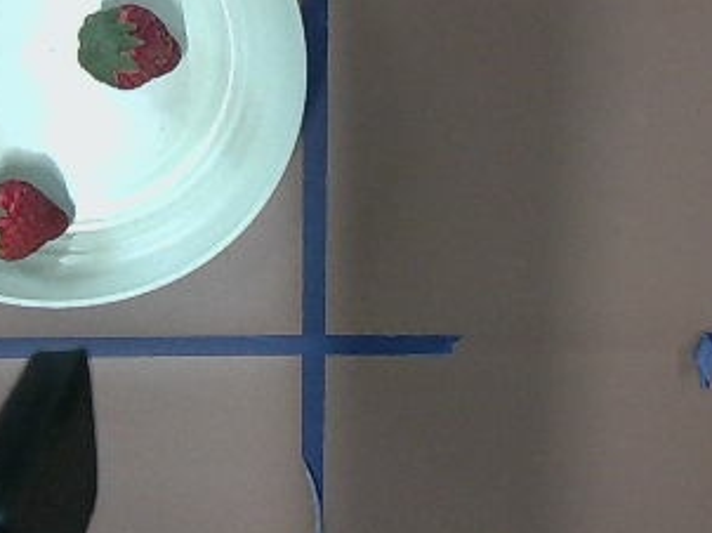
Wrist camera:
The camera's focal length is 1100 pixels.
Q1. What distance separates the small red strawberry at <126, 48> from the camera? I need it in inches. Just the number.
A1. 15.7

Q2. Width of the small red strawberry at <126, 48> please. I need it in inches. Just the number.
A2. 1.3

